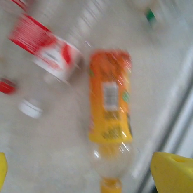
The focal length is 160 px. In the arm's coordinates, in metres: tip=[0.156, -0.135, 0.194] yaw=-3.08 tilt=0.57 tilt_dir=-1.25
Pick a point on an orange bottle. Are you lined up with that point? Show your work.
Orange bottle: at (109, 107)
Spot straight below the gripper: (93, 134)
Offset right in the picture: about 0.021 m
Offset up in the picture: about 0.035 m
Picture right, in the arm's axes = (cos(yaw), sin(yaw)) = (cos(-3.08), sin(-3.08)) = (-0.998, -0.062)
Picture up, in the arm's axes = (-sin(yaw), cos(yaw)) = (0.062, -0.998)
Move = offset right * picture right + offset up * picture up = 0.021 * (-0.998, -0.062) + 0.035 * (0.062, -0.998) = (-0.019, -0.036) m
New position = tip + move = (0.156, -0.135) + (-0.019, -0.036) = (0.137, -0.171) m
Distance to move = sqrt((-0.019)^2 + (-0.036)^2) = 0.041 m
Lined up (within 0.02 m)? 0.041 >= 0.02, so no
